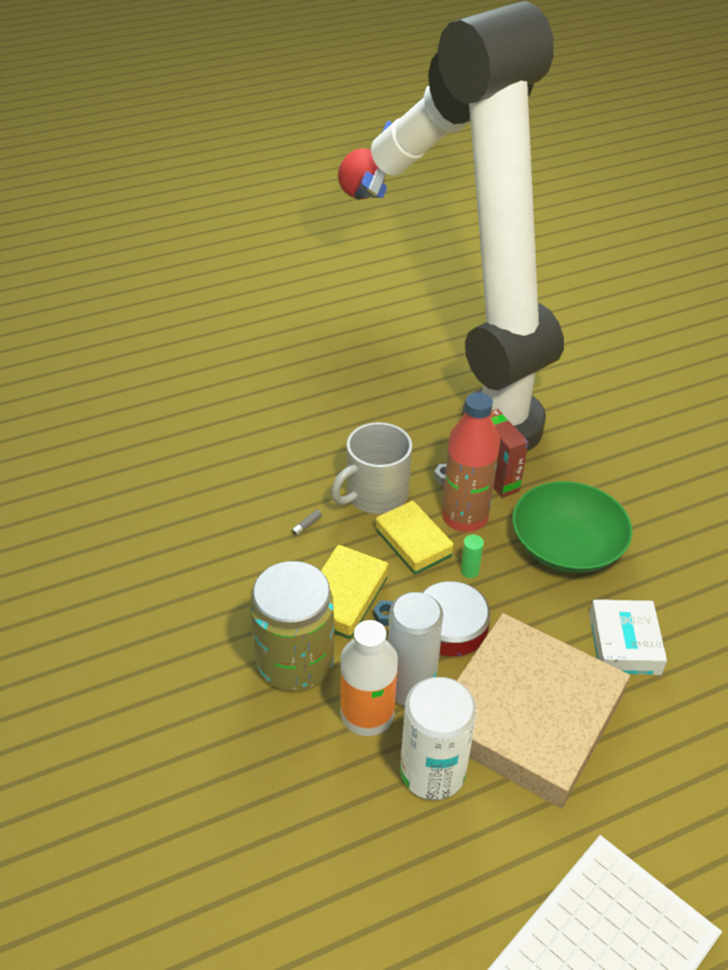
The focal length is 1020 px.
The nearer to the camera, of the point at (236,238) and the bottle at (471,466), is the bottle at (471,466).
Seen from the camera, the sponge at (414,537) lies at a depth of 122.0 cm.
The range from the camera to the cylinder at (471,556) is 118.1 cm.
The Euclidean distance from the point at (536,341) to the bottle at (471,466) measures 19.5 cm.
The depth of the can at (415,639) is 99.4 cm.
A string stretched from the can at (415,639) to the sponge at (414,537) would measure 24.2 cm.
